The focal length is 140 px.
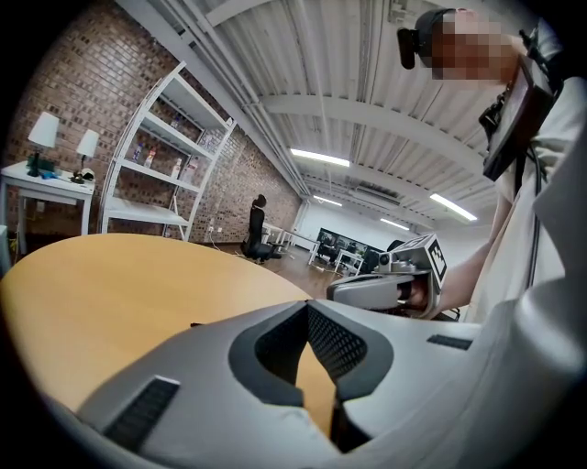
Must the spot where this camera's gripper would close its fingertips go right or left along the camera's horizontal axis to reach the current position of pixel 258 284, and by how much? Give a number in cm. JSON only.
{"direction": "left", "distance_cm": 19.2}

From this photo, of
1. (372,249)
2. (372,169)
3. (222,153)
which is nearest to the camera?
(222,153)

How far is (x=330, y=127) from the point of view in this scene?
210.3cm

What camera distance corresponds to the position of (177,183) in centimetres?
104.5

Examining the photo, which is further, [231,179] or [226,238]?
[226,238]

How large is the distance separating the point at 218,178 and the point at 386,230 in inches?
189.81

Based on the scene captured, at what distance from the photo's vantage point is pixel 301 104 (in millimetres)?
1592

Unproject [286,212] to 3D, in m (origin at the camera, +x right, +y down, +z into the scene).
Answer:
(-0.607, -0.585, 4.932)

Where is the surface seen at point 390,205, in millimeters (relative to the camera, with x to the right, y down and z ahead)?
(2424, -655, 3468)

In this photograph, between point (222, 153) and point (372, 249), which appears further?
point (372, 249)

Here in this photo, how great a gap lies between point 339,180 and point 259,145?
2.485m

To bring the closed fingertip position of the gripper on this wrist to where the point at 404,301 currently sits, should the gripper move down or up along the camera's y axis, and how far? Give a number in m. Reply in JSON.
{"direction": "down", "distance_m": 0.035}

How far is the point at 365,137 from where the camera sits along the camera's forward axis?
2.007m

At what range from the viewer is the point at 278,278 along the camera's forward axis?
661mm

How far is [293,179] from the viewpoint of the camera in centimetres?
435.5

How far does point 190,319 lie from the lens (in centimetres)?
22.6

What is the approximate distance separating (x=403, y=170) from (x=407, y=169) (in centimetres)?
10.5

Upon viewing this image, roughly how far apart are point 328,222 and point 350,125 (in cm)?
313.2

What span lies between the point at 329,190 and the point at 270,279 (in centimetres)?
424.1

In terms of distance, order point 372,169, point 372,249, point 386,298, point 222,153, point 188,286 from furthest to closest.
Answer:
point 372,249 > point 372,169 > point 222,153 > point 188,286 > point 386,298

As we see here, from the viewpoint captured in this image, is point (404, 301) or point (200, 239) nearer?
point (404, 301)

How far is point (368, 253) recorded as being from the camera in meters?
4.312

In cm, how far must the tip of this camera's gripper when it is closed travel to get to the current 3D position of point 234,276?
51.0

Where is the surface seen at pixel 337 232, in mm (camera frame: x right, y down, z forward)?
(1137, 108, 4586)

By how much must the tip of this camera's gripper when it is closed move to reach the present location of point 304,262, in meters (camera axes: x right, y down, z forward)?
(0.038, 0.930, 3.863)

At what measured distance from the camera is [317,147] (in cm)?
281.4

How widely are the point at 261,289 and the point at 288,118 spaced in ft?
9.374
